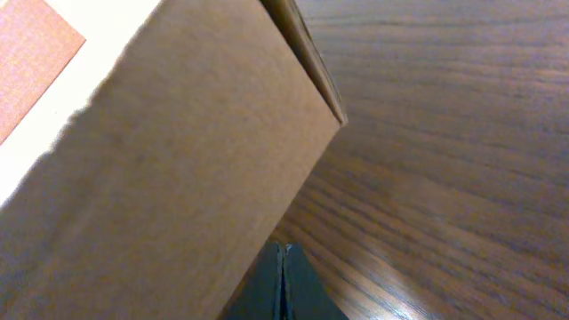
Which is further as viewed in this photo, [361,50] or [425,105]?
[361,50]

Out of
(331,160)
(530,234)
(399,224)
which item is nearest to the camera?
(530,234)

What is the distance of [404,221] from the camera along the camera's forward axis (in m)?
0.10

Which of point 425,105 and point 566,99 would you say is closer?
point 566,99

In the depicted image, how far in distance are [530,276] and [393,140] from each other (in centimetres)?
5.7

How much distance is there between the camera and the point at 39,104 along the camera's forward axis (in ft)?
0.61

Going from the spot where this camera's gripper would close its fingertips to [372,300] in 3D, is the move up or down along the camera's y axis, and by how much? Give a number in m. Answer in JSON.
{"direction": "down", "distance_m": 0.018}

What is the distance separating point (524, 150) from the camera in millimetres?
86

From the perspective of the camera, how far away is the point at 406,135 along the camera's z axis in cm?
10.9

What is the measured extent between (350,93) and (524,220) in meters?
0.08

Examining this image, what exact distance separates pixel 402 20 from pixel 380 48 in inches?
0.53

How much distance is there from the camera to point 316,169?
0.432ft

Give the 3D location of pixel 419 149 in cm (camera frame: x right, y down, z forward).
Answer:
(5.0, -0.3, 10.5)

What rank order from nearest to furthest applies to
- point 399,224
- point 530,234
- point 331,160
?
point 530,234 → point 399,224 → point 331,160

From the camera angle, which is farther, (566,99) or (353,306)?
(353,306)

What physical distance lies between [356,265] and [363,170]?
0.04 metres

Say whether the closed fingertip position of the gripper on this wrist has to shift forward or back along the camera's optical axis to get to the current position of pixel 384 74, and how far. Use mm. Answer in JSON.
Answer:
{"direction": "forward", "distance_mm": 24}

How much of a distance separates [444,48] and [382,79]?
2.4 cm

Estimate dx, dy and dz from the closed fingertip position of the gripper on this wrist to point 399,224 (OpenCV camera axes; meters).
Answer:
(0.043, -0.011, 0.010)

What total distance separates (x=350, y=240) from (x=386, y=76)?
0.223 feet

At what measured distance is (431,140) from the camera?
103mm

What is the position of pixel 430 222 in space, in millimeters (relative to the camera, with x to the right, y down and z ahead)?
(51, 22, 98)

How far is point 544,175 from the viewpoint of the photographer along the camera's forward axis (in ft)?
0.27

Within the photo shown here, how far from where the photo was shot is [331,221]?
12.2 cm

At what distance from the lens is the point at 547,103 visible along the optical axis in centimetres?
8.5

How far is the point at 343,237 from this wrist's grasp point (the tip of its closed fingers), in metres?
0.03

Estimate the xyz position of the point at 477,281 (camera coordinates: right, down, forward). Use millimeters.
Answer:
(60, 37, 87)
